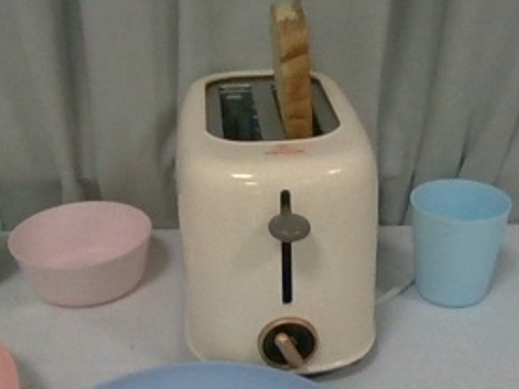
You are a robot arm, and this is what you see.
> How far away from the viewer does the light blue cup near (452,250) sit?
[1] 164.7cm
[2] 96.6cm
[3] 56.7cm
3
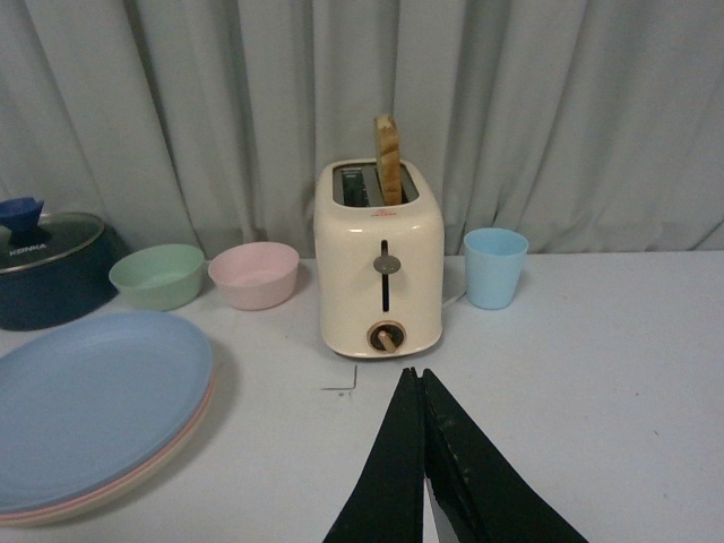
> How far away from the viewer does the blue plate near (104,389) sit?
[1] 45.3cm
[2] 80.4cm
1
